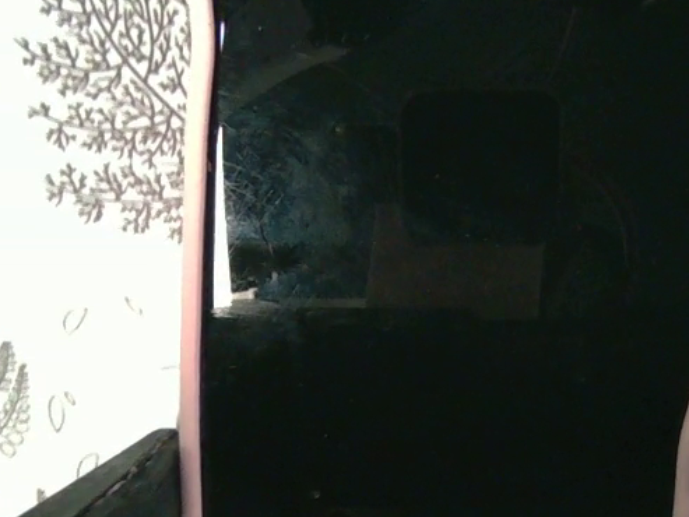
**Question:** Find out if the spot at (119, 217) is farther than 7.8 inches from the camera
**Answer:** No.

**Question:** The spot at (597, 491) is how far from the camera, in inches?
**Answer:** Its depth is about 3.5 inches.

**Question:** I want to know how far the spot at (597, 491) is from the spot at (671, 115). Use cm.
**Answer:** 5.8 centimetres

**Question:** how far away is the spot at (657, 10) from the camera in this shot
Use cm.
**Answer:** It's 8.0 centimetres away.

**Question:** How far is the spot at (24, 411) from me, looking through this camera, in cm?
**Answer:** Roughly 10.5 centimetres.

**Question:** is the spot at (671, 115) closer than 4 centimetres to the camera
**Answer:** No.

